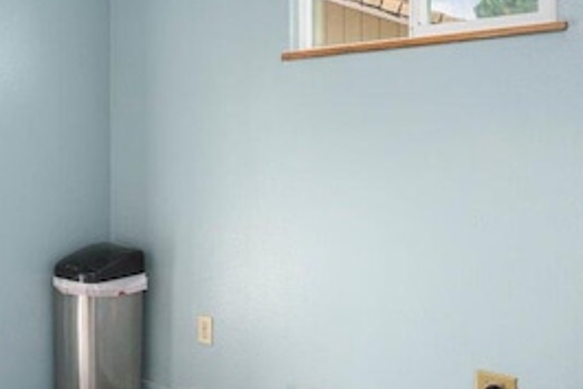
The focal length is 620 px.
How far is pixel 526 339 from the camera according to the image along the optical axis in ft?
6.29

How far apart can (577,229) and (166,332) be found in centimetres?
161

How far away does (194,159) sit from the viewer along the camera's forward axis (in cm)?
247

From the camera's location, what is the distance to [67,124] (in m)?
2.47

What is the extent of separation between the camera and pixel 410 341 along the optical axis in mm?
2095

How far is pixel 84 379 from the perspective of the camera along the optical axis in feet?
7.74

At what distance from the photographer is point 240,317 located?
2.42m

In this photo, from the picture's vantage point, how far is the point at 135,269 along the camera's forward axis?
251 cm

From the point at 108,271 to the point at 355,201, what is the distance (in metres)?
0.99

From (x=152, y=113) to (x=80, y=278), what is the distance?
745 millimetres

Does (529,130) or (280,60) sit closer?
(529,130)

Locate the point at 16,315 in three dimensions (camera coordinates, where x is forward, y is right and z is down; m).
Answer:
(2.31, -1.06, 0.46)

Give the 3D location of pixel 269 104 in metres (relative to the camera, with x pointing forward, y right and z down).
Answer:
(2.29, -0.09, -0.34)

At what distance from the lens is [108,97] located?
2.68 metres

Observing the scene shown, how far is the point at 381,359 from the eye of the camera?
215 cm

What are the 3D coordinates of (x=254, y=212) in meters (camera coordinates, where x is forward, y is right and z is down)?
(2.35, -0.15, 0.06)

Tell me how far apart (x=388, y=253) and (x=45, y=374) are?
1.45 m

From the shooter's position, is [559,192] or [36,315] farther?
[36,315]

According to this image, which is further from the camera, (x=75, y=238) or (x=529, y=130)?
(x=75, y=238)

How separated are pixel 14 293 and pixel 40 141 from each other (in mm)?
592

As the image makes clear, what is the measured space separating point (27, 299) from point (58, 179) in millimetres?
487
